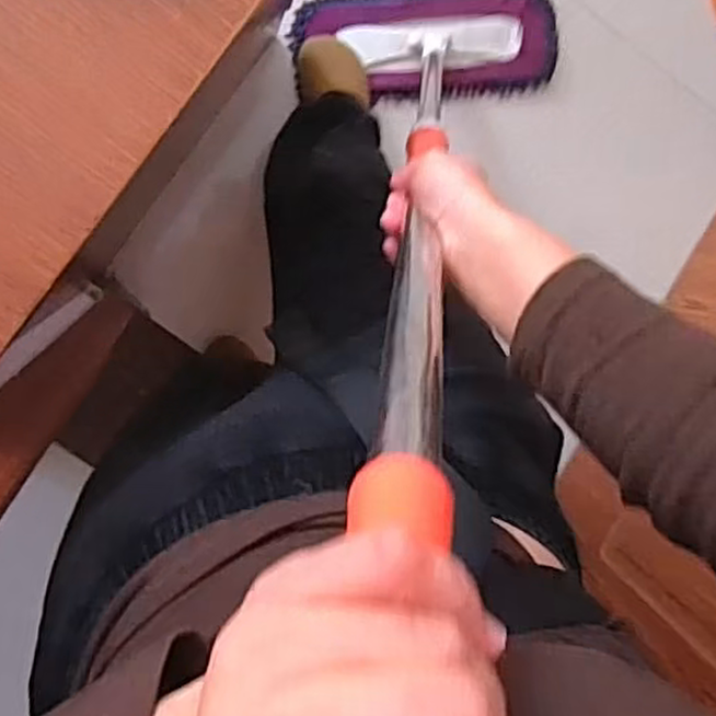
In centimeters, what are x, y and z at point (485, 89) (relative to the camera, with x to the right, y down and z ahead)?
(18.9, -42.7, 123.0)

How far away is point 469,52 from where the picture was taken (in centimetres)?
123.4

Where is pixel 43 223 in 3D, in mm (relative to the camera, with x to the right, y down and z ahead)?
(-198, -85, 460)

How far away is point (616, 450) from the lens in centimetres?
38.5

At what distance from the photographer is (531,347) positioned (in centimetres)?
40.9

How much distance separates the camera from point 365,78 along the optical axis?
1.170 meters

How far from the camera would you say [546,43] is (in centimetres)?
124.1

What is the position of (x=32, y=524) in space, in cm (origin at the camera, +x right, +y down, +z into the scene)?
(-24.2, 11.9, 56.3)

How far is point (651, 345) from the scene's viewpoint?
368mm

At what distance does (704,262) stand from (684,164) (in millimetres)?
194

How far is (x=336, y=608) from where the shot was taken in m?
0.176

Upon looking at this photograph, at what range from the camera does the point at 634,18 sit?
1.307m

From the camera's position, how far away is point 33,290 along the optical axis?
46.4cm
